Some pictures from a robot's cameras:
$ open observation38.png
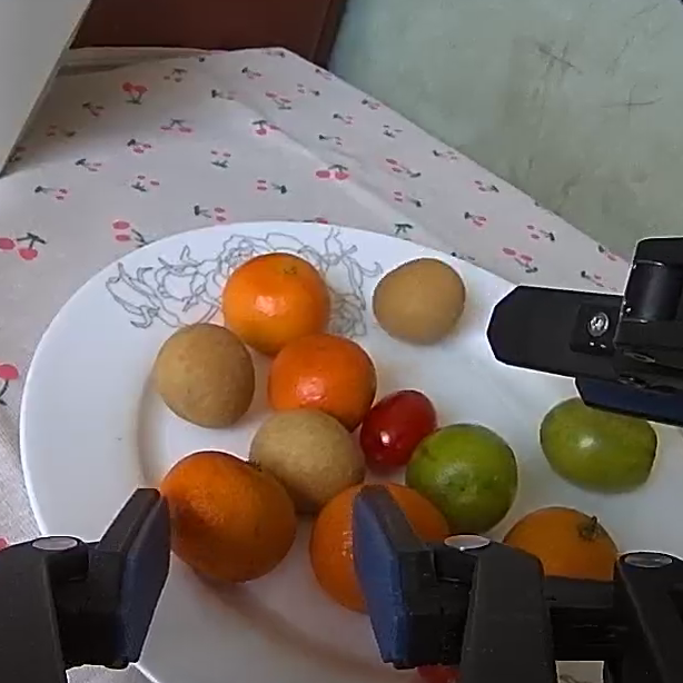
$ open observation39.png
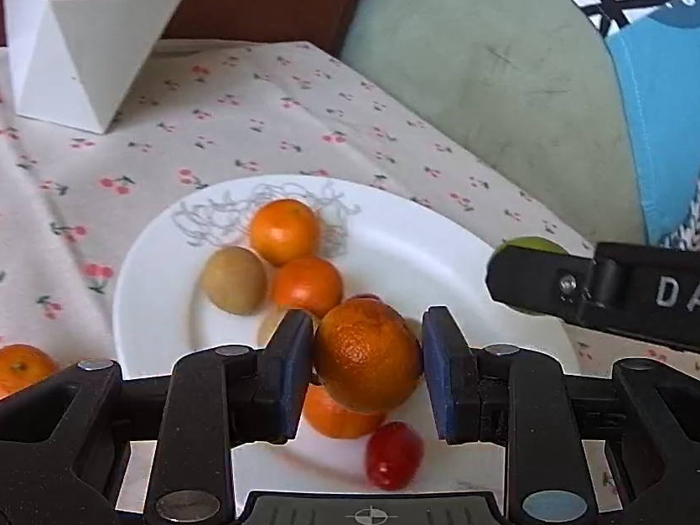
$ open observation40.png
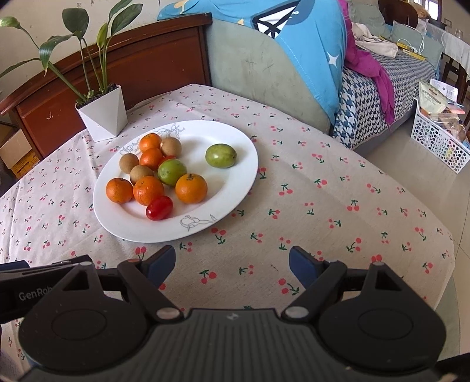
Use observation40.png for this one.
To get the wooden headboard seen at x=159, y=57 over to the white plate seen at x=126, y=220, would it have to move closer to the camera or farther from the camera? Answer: closer
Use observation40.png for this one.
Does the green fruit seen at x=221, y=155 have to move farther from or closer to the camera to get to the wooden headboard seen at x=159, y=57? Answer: farther
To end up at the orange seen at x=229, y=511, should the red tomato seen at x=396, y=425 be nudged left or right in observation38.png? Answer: left
